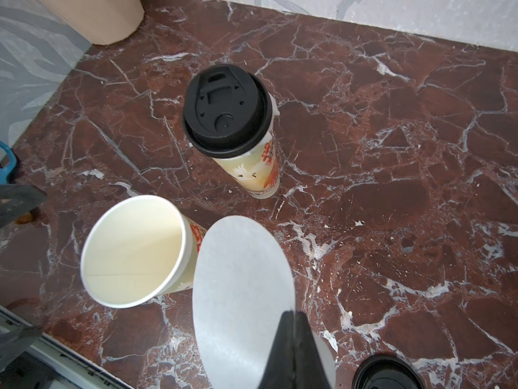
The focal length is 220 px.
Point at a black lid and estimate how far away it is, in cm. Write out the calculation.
Pixel: (226, 110)
Endpoints: (205, 69), (246, 151)
Apparent size = √((246 − 205)² + (151 − 69)²) = 92 px
Real size ≈ 8.4 cm
Distance from the camera = focal length × real size ÷ apparent size = 220 × 8.4 ÷ 92 = 20.1 cm
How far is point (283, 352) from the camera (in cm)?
7.0
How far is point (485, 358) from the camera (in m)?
0.276
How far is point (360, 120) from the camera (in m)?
0.398
